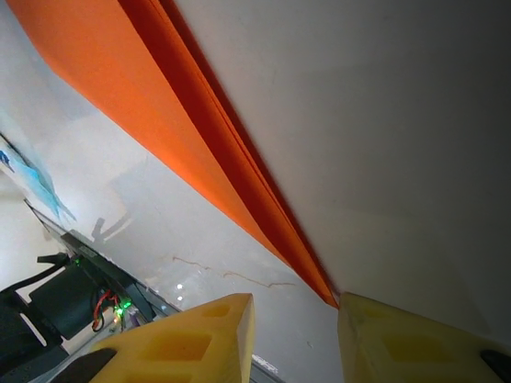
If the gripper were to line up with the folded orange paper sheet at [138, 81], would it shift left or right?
left
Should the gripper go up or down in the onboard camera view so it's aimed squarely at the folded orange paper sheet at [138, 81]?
up
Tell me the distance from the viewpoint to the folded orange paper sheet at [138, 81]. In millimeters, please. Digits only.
93
